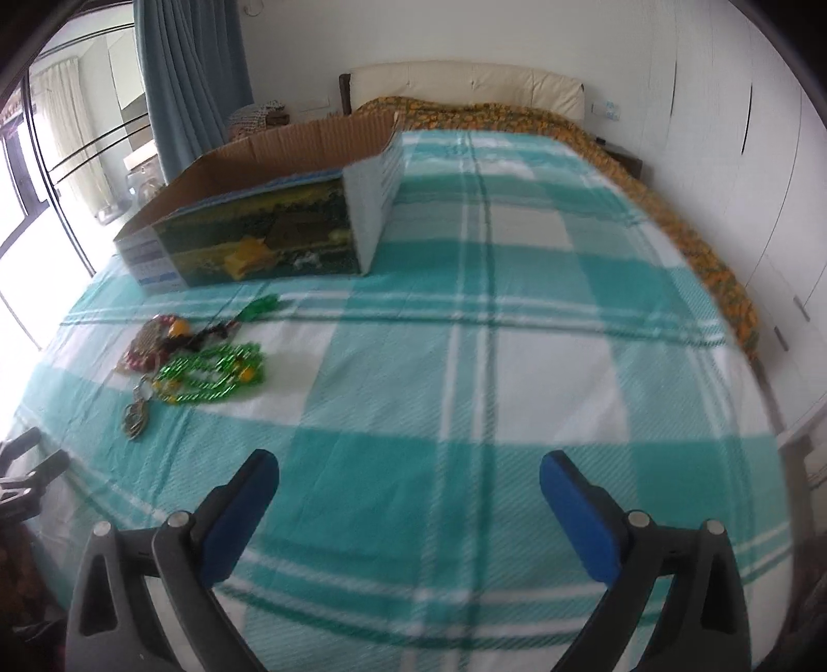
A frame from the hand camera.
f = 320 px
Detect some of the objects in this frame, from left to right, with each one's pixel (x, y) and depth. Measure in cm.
green bead bracelet: [211, 375]; 18.1 cm
cardboard box: [315, 197]; 18.0 cm
dark nightstand: [633, 165]; 157.9 cm

